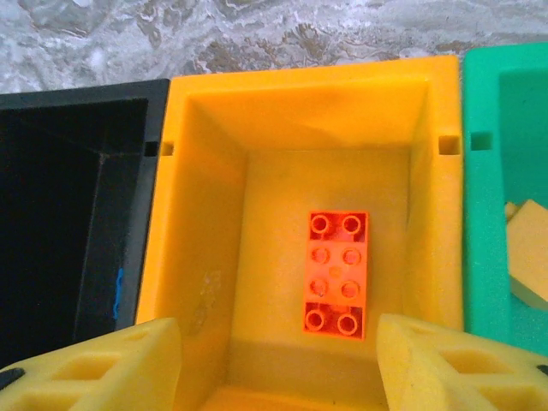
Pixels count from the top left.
How far off are the gripper fingertips from the yellow brick? [inches] Use a full sentence.
The gap between the jaw tips and the yellow brick is about 4.6 inches.

